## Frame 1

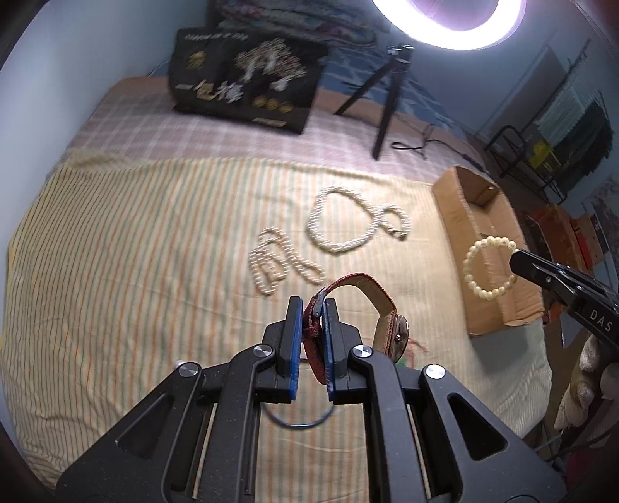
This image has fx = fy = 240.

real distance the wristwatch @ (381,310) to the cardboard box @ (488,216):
41.6 cm
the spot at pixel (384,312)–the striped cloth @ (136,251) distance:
23.0 cm
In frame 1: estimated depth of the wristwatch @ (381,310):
13.7 cm
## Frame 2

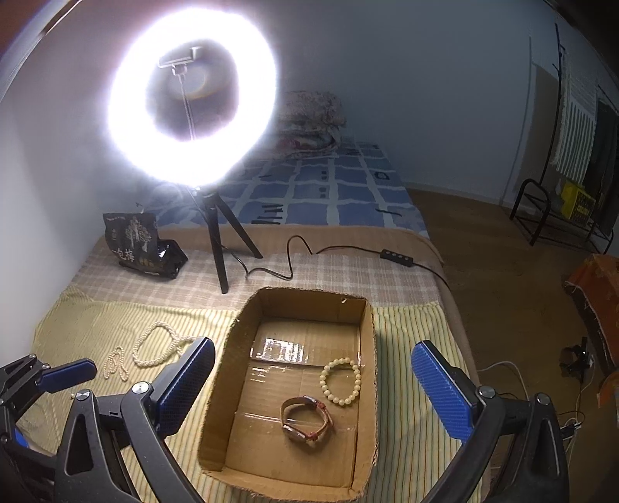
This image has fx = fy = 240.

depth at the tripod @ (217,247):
40.2 cm
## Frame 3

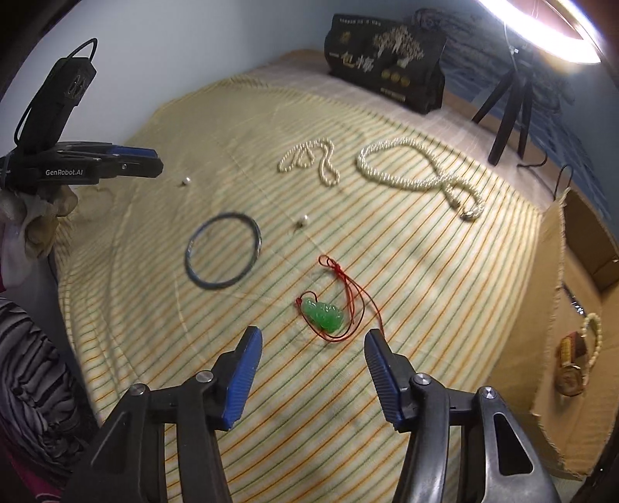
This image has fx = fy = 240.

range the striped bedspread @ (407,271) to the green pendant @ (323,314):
7.0 cm
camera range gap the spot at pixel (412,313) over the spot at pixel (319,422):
2.7 cm
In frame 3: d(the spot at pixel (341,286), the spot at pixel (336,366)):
5.6 cm
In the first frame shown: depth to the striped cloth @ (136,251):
19.4 cm
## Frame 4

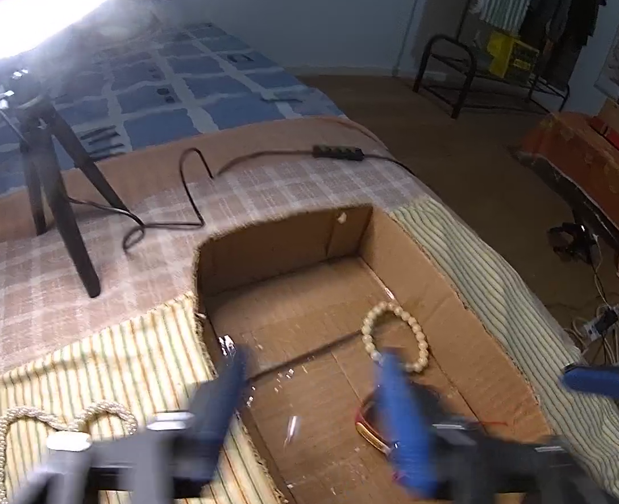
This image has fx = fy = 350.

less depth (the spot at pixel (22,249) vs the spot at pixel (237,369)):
the spot at pixel (237,369)
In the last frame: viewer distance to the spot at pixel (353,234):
31.9 cm
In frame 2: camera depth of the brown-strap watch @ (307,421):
25.1 cm
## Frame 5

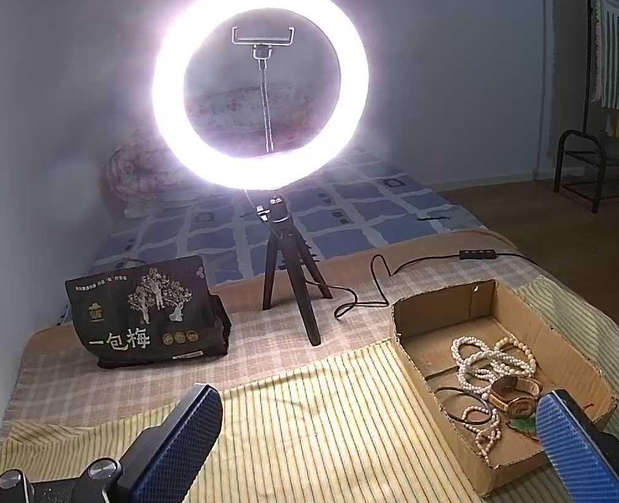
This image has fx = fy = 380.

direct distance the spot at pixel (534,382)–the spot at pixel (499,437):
8.3 cm
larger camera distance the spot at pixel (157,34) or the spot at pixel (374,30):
the spot at pixel (374,30)
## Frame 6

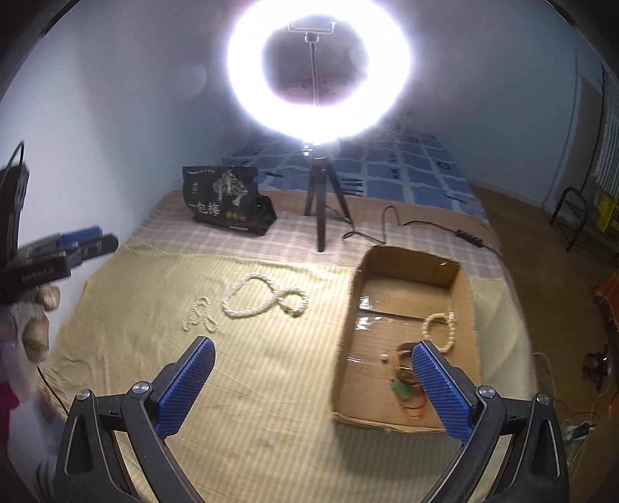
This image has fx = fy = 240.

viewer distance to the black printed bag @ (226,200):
47.8 cm
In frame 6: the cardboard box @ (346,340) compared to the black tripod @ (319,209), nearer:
the cardboard box
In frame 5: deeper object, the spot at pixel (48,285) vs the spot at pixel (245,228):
the spot at pixel (245,228)
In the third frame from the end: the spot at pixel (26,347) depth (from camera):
21.9 cm
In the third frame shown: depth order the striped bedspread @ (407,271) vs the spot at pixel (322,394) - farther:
the striped bedspread @ (407,271)
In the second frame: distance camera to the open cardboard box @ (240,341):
30.2 cm
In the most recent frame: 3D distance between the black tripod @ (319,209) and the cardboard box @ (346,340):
25.6 cm
